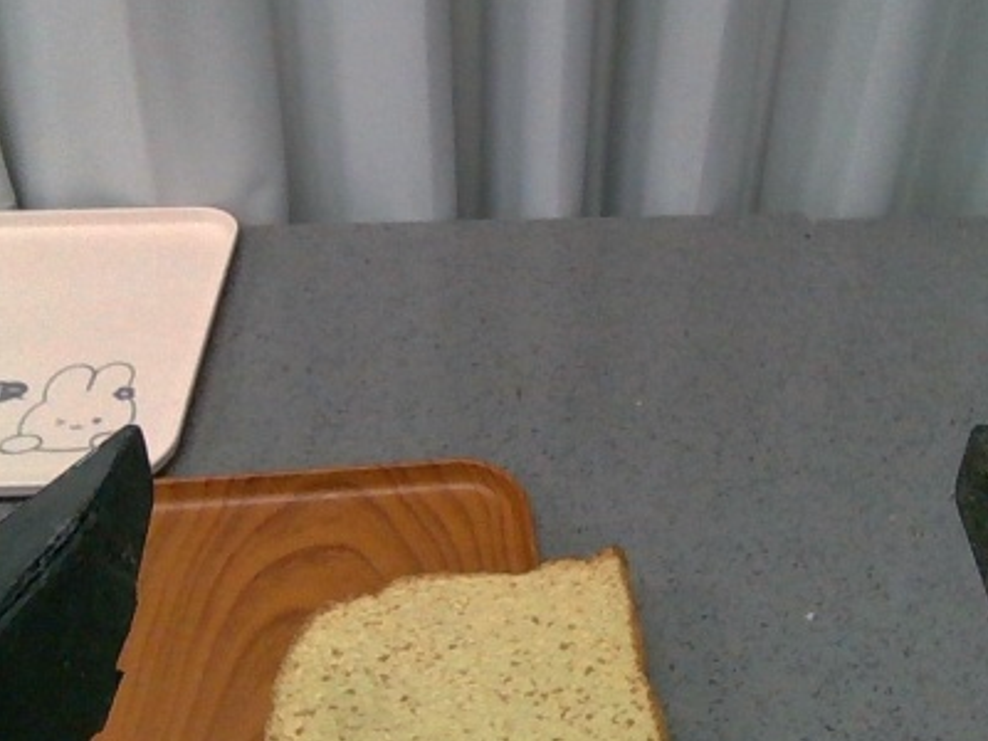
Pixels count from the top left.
Which way and how far, horizontally and vertically, to line the fingers up with the slice?
=> Approximately 0.0 in to the left and 10.2 in down.
Distance from the jaw tips to the slice along the approach axis?
=> Around 5.8 in to go.
